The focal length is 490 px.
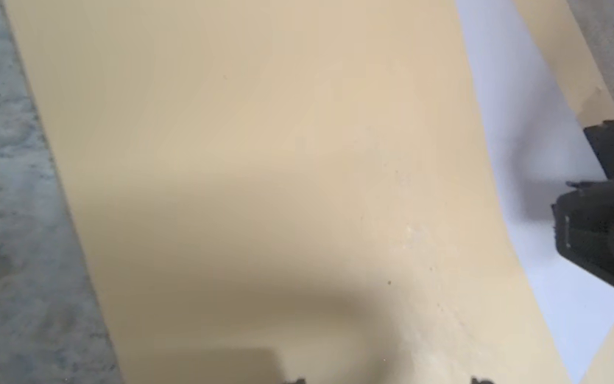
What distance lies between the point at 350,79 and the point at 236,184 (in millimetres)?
35

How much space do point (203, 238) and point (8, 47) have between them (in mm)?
45

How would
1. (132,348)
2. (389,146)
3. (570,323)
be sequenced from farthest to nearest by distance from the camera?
(570,323)
(389,146)
(132,348)

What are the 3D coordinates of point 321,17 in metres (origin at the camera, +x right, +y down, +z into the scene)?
(0.004, -0.038, 0.113)

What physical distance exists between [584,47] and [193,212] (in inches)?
5.44

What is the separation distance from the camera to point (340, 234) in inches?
4.42

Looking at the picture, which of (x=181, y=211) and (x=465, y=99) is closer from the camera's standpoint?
(x=181, y=211)

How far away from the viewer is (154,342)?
98 mm

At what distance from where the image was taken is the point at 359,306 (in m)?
0.113

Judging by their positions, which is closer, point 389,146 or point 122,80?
point 122,80

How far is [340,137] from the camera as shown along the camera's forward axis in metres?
0.113

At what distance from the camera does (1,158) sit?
90 mm

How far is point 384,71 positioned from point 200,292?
6.2 centimetres

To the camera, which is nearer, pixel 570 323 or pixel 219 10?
pixel 219 10

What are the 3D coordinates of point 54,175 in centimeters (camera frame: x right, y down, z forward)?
(-4.2, -0.3, 9.3)

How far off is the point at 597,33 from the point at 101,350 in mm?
170

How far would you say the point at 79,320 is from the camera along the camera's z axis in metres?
0.094

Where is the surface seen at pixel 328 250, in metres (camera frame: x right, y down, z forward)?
(0.006, 0.011, 0.111)

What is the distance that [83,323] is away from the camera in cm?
9.4

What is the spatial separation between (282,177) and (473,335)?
62 millimetres

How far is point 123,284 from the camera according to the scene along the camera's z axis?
9.6cm

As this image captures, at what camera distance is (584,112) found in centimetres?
15.1

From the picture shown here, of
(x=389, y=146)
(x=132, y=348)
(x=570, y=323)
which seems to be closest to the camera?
(x=132, y=348)
